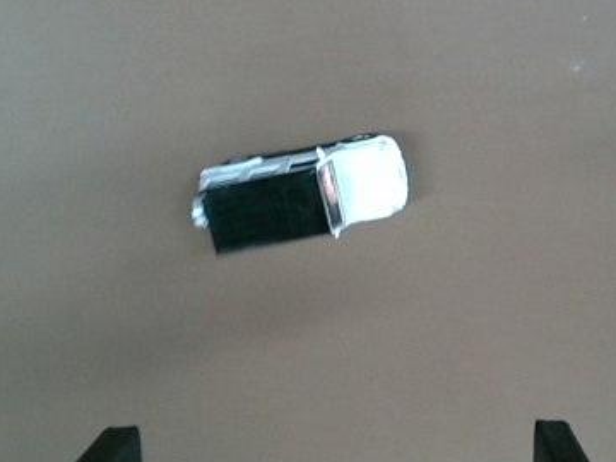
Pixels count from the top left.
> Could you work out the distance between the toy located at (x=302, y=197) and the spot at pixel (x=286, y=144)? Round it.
It comes to 2 in.
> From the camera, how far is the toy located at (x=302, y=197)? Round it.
About 16 in from the camera.
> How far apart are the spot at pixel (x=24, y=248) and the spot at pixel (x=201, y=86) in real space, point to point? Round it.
6 in or so.
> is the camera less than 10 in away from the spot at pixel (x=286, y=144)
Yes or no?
No
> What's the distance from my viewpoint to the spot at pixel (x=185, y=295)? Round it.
About 19 in.
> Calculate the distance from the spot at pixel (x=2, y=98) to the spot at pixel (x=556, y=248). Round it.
Roughly 15 in.
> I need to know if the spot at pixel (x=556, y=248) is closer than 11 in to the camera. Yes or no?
No
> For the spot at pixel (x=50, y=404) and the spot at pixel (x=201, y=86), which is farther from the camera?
My answer is the spot at pixel (x=50, y=404).
